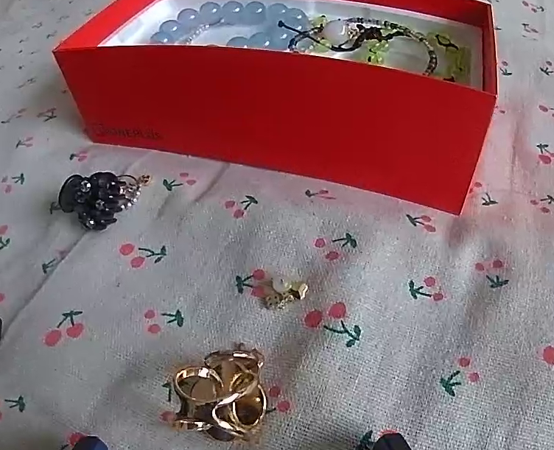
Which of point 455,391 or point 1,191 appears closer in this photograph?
point 455,391

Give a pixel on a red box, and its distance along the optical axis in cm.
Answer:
[275, 108], 16.3 cm

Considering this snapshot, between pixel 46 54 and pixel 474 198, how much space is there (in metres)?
0.310

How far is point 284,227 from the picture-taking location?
0.538 feet

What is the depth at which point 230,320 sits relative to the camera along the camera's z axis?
142 mm

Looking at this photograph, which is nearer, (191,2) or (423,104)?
(423,104)

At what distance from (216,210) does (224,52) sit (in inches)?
2.36

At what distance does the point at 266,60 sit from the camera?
5.85 inches

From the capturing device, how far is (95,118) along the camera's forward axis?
0.657ft

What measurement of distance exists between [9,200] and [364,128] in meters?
0.161

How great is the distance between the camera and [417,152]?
15.4 centimetres

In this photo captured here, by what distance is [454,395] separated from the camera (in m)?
0.118

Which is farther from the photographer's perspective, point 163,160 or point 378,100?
point 163,160

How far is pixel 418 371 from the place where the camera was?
124 mm

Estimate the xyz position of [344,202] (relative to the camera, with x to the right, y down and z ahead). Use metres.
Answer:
(0.025, -0.009, 0.171)

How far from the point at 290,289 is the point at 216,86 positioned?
0.080m

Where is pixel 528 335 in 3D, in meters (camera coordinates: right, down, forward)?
(0.081, 0.031, 0.125)

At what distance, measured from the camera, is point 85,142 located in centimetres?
21.2

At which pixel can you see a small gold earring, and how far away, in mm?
(283,292), 146 mm

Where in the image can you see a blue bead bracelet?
(225,15)
